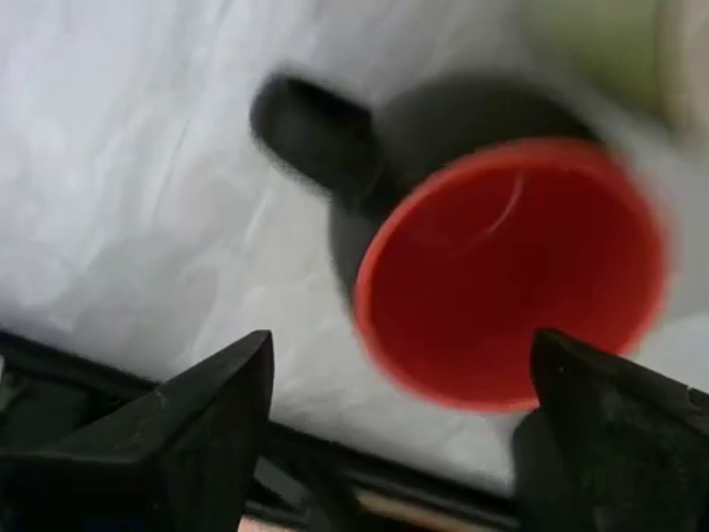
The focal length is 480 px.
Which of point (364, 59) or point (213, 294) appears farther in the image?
point (213, 294)

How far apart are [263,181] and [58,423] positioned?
0.156 metres

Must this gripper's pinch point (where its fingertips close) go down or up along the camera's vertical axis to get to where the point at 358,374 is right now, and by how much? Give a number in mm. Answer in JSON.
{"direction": "down", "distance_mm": 46}

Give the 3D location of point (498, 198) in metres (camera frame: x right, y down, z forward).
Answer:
(0.067, -0.031, 0.223)

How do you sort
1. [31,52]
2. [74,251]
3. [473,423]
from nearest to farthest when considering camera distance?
1. [31,52]
2. [74,251]
3. [473,423]

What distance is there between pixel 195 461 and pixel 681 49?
11.9cm

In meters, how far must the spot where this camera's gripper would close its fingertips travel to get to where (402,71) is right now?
0.145

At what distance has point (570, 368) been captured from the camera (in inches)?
3.43

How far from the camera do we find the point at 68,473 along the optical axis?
43mm

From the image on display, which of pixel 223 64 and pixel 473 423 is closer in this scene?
pixel 223 64

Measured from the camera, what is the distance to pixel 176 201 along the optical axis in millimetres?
233

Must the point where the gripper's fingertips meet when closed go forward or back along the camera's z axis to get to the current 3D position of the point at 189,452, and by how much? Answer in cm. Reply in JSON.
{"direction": "back", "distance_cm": 4.4}

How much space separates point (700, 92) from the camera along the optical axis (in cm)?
10.1

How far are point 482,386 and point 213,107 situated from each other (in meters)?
0.163

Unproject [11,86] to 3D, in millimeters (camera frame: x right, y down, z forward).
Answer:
(-147, -77, 205)

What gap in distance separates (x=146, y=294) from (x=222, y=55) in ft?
0.429

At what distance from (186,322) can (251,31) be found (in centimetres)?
15.5

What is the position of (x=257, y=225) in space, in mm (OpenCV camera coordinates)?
(-49, -20, 241)

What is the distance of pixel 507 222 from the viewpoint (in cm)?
22.4

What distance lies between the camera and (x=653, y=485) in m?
0.067

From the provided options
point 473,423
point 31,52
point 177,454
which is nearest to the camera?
point 177,454

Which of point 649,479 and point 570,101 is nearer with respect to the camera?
point 649,479

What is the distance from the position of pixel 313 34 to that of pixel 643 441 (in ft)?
0.622

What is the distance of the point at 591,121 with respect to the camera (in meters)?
0.222

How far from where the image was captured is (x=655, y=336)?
283 mm

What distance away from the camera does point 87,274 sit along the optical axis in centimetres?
25.0

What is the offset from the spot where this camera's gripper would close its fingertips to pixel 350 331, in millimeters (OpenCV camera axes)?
(-13, 18, 165)
